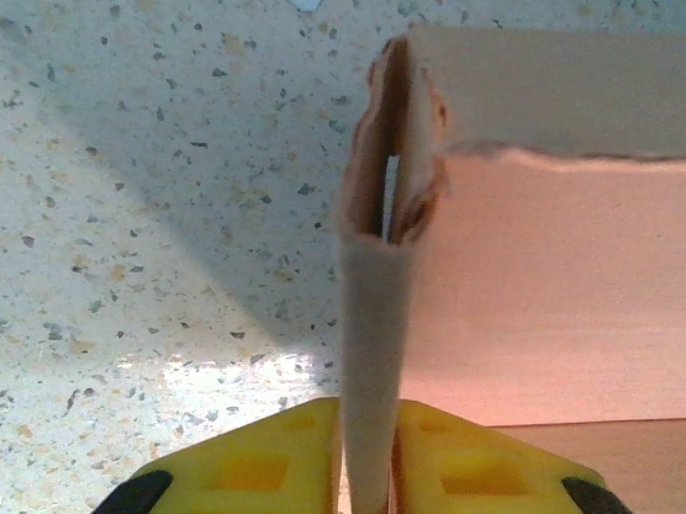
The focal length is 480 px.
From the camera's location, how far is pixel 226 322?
113 millimetres

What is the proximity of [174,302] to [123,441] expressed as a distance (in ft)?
0.12

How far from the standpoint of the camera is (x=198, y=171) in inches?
4.06

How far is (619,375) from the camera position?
0.12 metres

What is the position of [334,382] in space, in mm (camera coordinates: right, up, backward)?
(-2, -32, -121)

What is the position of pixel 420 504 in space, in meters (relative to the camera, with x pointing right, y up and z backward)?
(0.009, -0.030, -0.057)

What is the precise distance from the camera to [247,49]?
98mm

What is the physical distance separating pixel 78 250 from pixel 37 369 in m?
0.03

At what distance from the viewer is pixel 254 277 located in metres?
0.11

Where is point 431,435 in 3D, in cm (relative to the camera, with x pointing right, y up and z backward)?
(1.4, -2.8, -7.4)

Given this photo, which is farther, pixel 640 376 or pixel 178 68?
pixel 640 376

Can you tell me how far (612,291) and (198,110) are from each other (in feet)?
0.33

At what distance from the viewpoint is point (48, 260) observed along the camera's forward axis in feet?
0.34

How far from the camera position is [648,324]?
0.372 ft

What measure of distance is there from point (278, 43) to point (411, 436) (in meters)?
0.08

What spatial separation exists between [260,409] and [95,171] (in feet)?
0.22

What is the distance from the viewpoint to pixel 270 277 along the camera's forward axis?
0.11m

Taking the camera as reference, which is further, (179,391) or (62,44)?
(179,391)

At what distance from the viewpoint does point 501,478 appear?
0.07 metres

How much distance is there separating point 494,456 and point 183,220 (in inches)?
3.02

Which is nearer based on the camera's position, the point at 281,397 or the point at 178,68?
the point at 178,68
